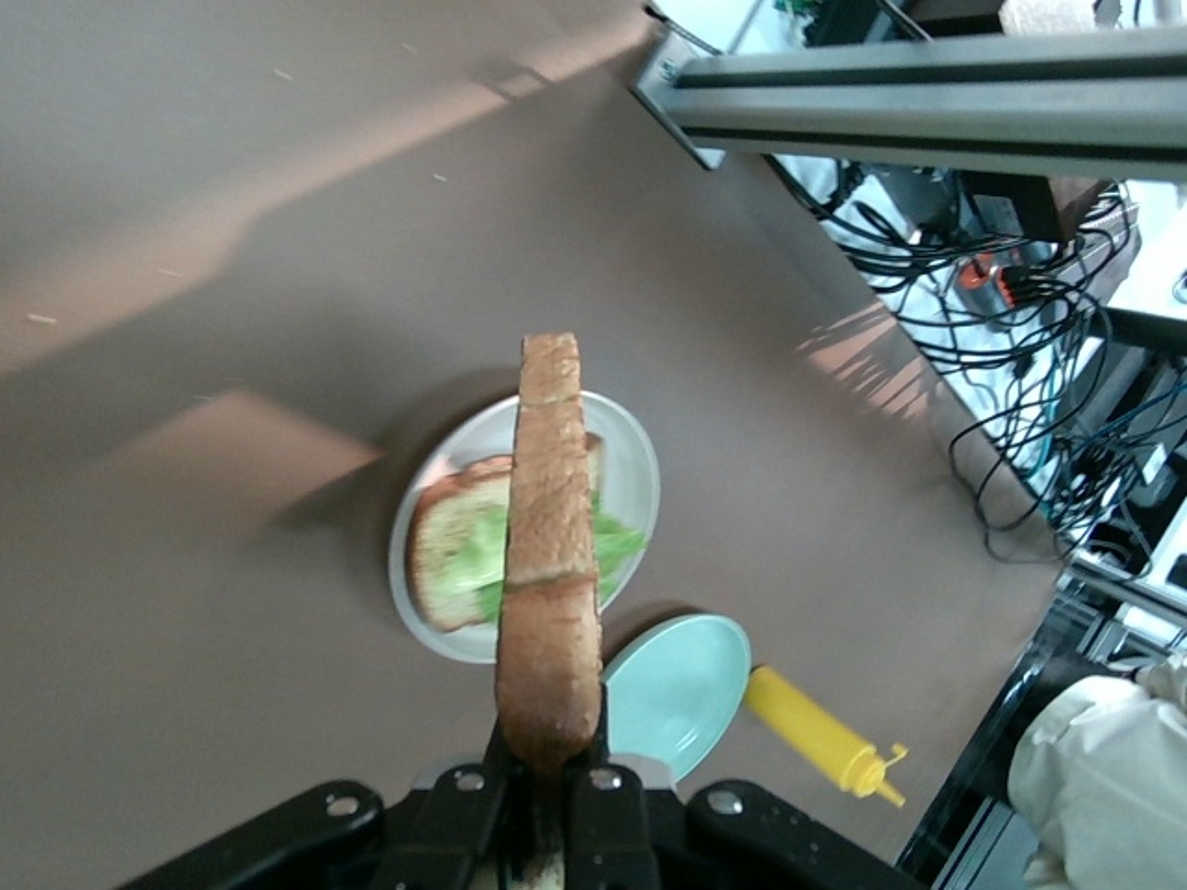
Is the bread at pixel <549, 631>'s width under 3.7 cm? yes
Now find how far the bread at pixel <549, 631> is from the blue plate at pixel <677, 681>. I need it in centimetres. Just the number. 57.5
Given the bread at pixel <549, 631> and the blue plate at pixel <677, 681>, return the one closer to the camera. bread
